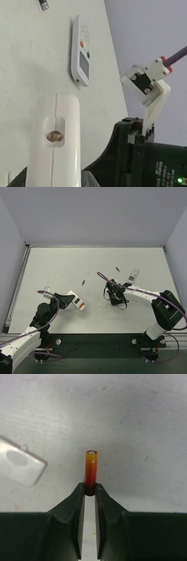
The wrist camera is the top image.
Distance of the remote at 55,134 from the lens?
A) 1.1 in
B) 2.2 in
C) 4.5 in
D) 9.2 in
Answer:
C
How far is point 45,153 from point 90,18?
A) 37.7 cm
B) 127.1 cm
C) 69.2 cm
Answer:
C
